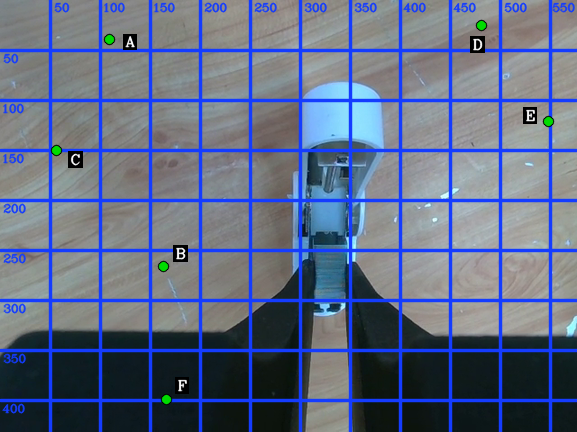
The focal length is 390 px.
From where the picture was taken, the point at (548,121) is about 158 millimeters away.
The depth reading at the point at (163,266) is 179 millimeters.
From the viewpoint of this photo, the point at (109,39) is 156 millimeters away.
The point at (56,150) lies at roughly 167 millimeters from the camera.
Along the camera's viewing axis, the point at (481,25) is 149 millimeters out.
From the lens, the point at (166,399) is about 32 millimeters away.
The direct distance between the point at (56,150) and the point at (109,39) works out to 50 millimeters.
